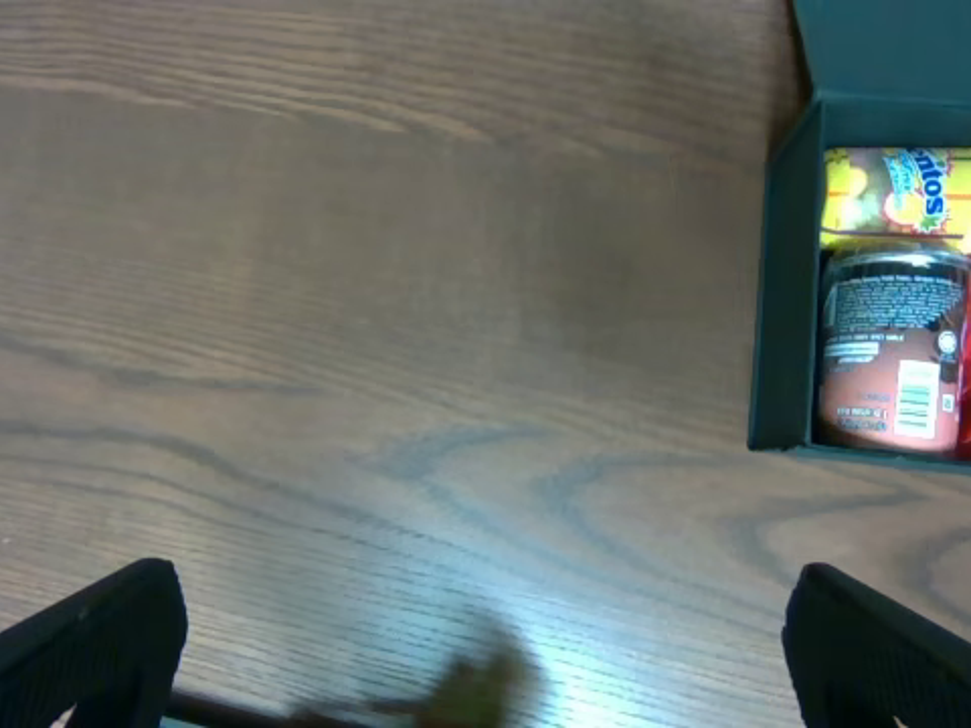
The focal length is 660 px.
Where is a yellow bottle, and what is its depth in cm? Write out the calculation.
Position in the image: (903, 193)
Endpoints: (916, 236), (921, 147)
Apparent size = √((921 - 916)² + (236 - 147)²) = 89 px
Physical size ≈ 4.9 cm
Depth = focal length × physical size / apparent size = 660 × 4.9 / 89 = 36.3 cm
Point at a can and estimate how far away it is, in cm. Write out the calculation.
Position in the image: (893, 290)
Endpoints: (882, 447), (899, 243)
Apparent size = √((899 - 882)² + (447 - 243)²) = 205 px
Physical size ≈ 10.6 cm
Depth = focal length × physical size / apparent size = 660 × 10.6 / 205 = 34.1 cm
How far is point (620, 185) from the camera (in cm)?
42.2
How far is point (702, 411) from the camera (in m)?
0.396
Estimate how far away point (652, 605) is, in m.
0.382
